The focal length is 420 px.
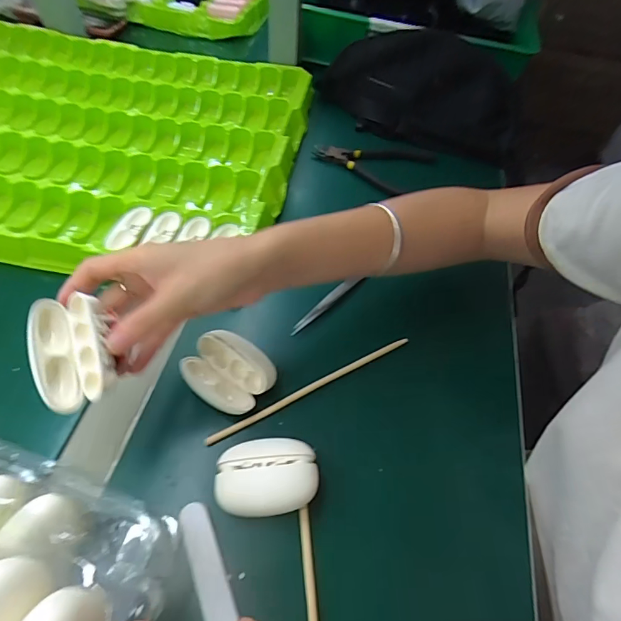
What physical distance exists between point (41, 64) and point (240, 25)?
336mm

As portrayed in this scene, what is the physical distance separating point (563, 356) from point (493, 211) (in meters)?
0.877

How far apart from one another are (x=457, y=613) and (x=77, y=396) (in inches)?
12.85

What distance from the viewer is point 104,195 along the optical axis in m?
0.439

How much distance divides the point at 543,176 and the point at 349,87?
1.462 meters

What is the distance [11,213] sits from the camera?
45.2cm

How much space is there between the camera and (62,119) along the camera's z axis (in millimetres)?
537

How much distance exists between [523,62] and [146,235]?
1.845ft

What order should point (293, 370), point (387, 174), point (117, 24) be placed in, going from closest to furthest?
point (293, 370)
point (387, 174)
point (117, 24)

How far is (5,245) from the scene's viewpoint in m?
0.396

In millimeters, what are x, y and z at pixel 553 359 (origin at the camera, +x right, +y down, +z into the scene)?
(606, 122, 1052)

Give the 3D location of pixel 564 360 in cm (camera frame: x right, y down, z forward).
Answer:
(62.9, 12.3, 104.4)

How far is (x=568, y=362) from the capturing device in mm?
1040

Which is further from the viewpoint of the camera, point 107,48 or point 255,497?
point 107,48

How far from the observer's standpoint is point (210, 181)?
483mm

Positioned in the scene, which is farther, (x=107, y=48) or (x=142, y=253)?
(x=107, y=48)

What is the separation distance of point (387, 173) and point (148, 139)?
0.310 m

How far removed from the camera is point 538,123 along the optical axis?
158.3cm

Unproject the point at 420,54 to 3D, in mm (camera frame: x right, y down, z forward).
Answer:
(137, -319, 525)

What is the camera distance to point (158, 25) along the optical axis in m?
0.711

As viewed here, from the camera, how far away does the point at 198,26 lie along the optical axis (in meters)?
0.704

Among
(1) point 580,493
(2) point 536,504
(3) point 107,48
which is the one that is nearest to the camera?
(1) point 580,493

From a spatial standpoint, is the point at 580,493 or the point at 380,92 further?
the point at 380,92
